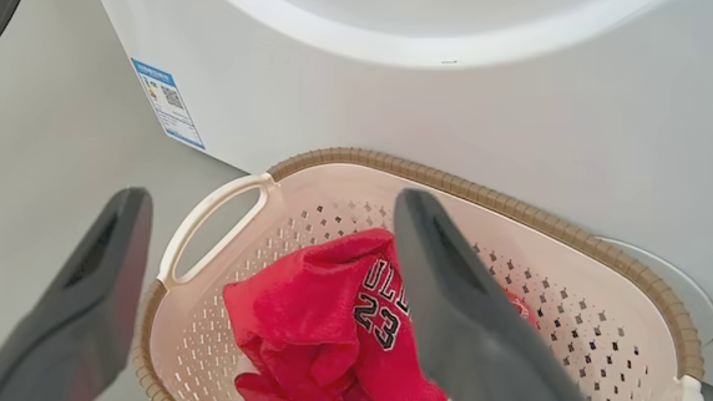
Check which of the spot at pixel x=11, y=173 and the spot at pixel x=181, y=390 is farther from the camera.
the spot at pixel x=11, y=173
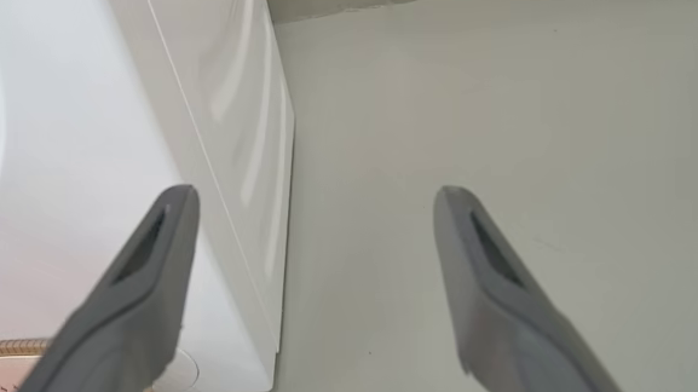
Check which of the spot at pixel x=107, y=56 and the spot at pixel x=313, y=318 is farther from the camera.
the spot at pixel x=313, y=318
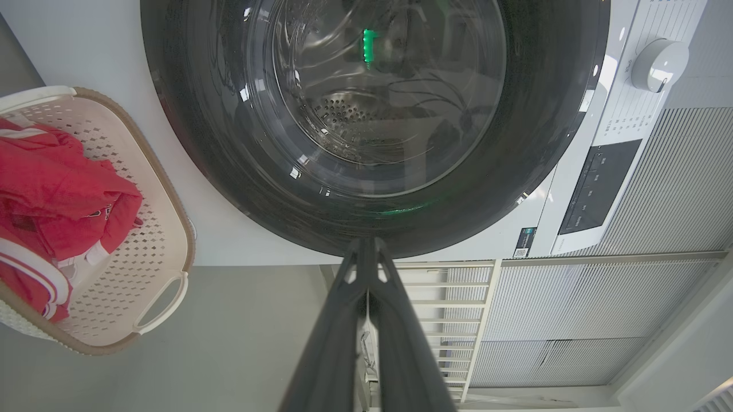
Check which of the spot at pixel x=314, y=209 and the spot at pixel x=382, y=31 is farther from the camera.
the spot at pixel x=314, y=209
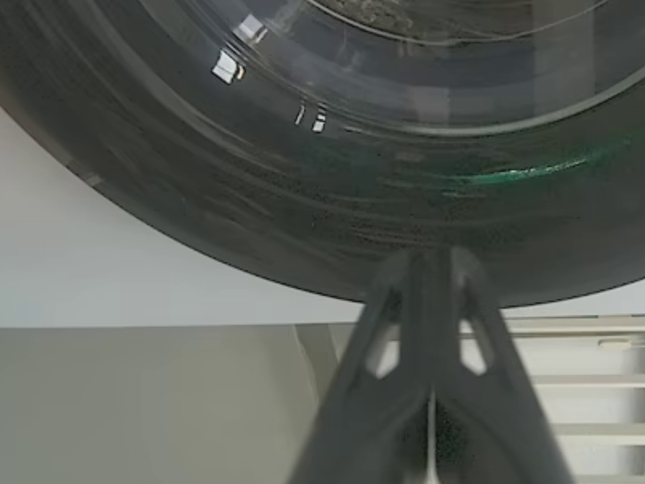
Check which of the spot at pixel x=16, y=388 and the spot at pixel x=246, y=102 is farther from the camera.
the spot at pixel x=16, y=388
